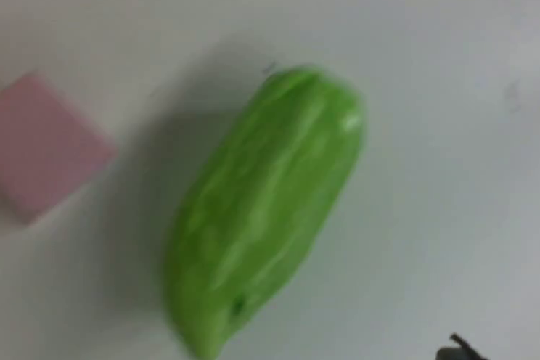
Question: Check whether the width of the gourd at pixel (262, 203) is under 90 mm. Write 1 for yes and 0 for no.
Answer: 1

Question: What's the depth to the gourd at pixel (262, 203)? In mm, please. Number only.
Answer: 220

